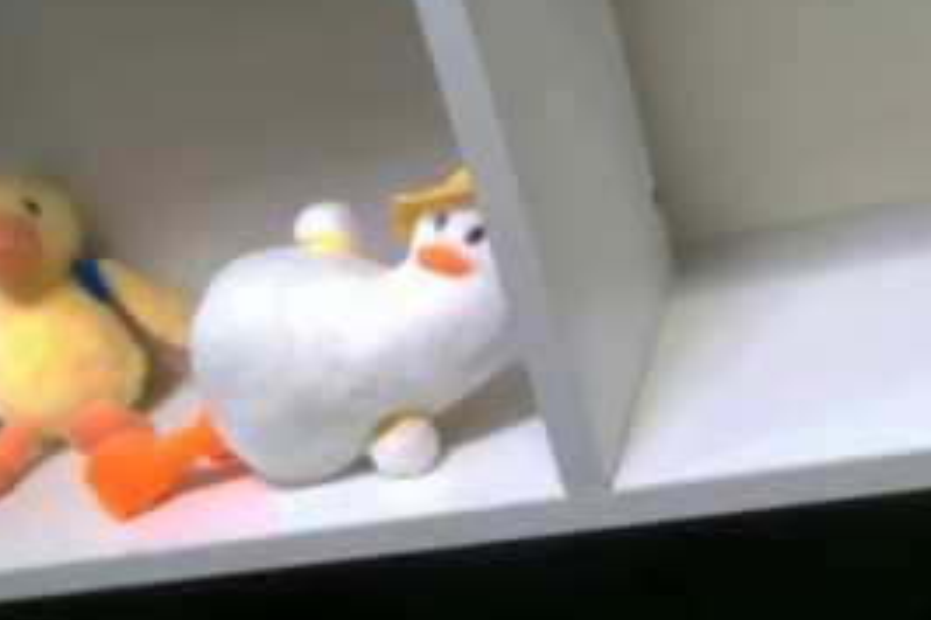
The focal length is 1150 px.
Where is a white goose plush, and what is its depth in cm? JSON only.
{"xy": [348, 341], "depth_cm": 35.1}
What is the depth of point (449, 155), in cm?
46.3
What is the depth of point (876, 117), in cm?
44.9
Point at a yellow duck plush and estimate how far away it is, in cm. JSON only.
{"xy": [43, 338], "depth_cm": 46.0}
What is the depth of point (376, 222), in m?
0.48
